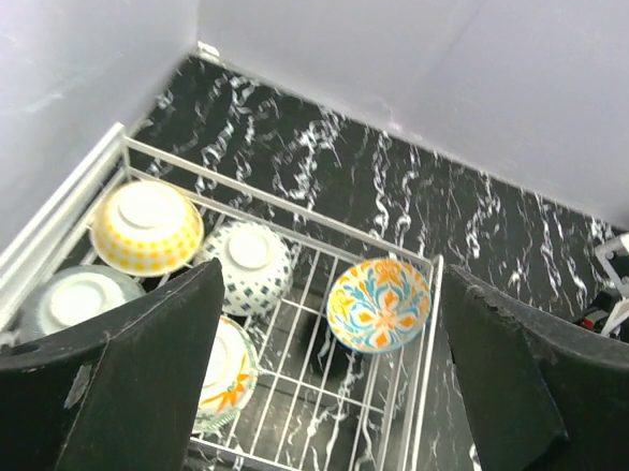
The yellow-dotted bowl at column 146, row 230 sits 13.9 inches from the gripper's fingertips.
